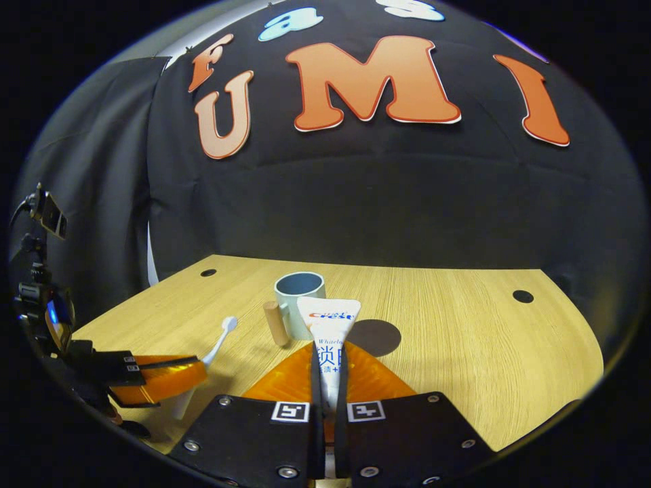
- camera range to the spot at pixel (420, 291): 15.1in.
- the spot at pixel (399, 404) distance from viewpoint: 2.3in.
- the spot at pixel (298, 130) distance from viewpoint: 17.4in.
- the spot at pixel (320, 355) depth: 4.5in.
- the spot at pixel (489, 320) z distance from camera: 10.4in.
- the spot at pixel (278, 358) camera range: 10.4in.
